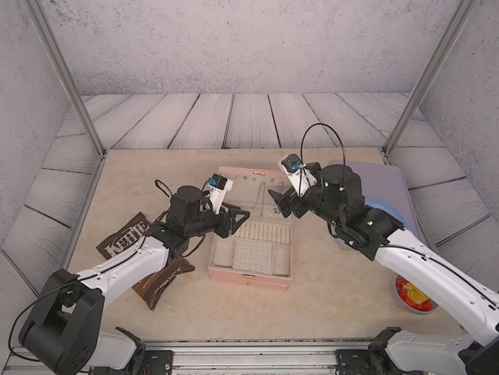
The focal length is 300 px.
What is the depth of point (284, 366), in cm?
75.7
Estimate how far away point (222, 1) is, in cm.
85.5
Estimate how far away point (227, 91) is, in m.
1.075
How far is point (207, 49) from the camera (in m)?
0.962
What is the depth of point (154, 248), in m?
0.588
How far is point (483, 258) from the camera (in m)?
0.821
